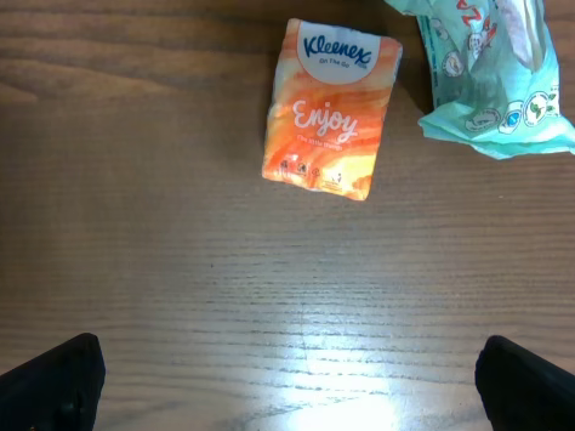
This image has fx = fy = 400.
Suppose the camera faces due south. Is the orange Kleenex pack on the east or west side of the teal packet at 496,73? East.
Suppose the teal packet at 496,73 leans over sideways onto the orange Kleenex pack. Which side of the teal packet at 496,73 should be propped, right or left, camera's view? Left.
